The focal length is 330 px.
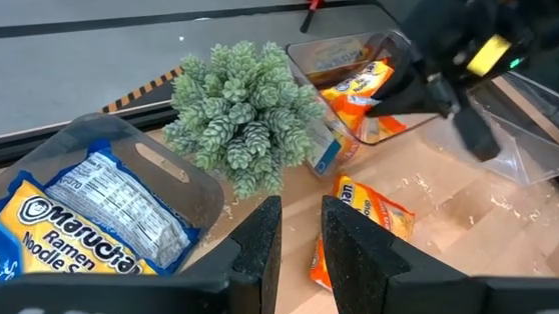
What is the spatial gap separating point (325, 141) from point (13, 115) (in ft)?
4.415

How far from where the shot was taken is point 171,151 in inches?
11.08

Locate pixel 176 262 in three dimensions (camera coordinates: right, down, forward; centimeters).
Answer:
(-9.2, 9.5, 29.0)

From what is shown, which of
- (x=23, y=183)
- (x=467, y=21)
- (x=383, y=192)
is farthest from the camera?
(x=383, y=192)

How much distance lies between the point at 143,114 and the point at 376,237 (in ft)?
1.121

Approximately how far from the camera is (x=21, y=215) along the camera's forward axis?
0.706 ft

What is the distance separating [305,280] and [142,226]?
17.2cm

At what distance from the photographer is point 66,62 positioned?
4.603ft

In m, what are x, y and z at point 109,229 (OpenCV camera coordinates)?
(-0.129, 0.055, 0.243)

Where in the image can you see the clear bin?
(348, 87)

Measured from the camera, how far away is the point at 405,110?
34.2cm

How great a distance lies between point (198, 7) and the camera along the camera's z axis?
1945 millimetres

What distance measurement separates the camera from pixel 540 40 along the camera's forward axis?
267mm

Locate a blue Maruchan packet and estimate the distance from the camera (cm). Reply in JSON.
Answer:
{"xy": [96, 222], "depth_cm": 24.1}

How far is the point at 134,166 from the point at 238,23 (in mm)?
1898

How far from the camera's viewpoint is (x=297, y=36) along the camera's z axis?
212.7 cm

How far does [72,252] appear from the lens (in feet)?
0.696

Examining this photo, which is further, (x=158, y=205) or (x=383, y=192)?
(x=383, y=192)

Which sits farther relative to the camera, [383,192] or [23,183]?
[383,192]
